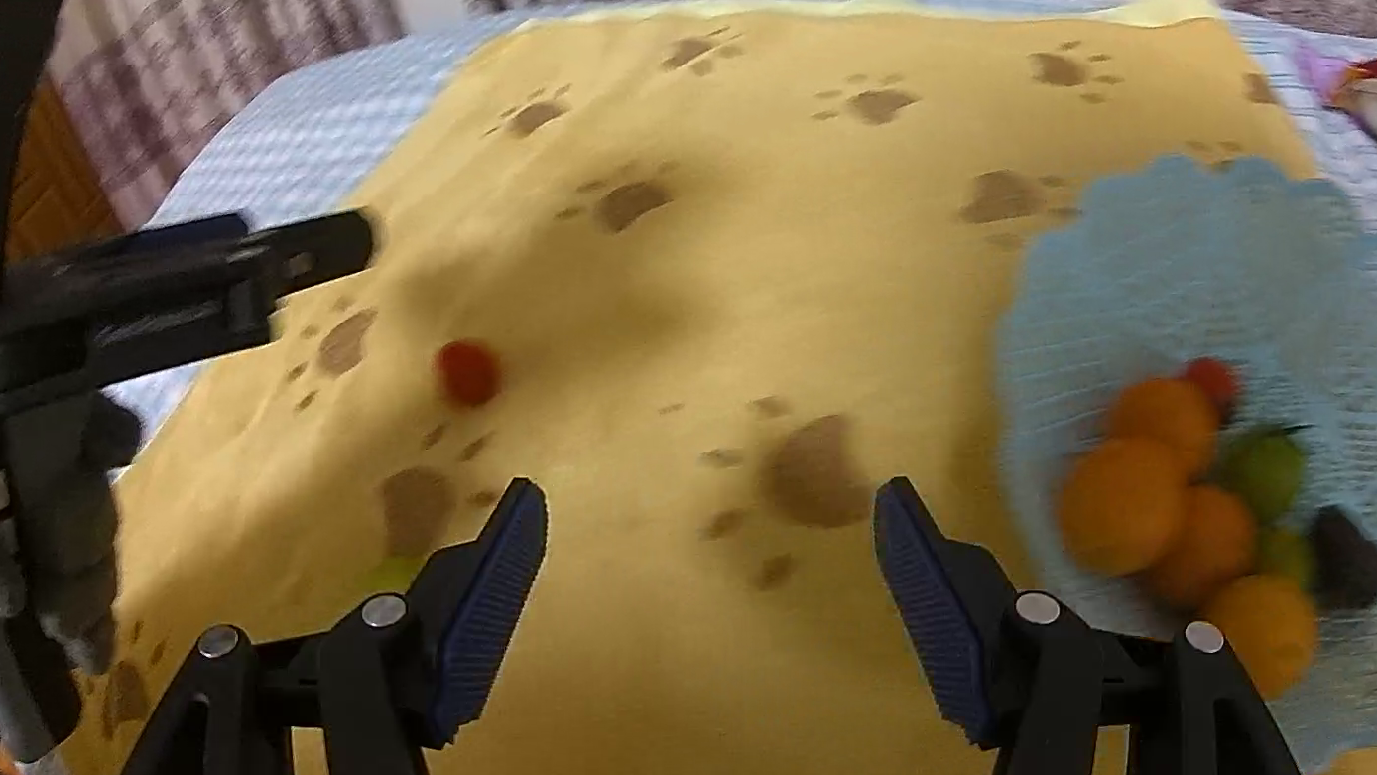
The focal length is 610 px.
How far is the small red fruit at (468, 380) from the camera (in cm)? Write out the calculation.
Real size ≈ 2.7 cm
Opposite edges: (468, 340), (468, 406)
Size in the image = 406 − 340 = 66 px
Distance from the camera = focal length × real size / size in the image = 610 × 2.7 / 66 = 25.0 cm
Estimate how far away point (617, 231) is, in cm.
30.2
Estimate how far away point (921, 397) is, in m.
0.204
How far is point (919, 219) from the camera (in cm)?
26.5
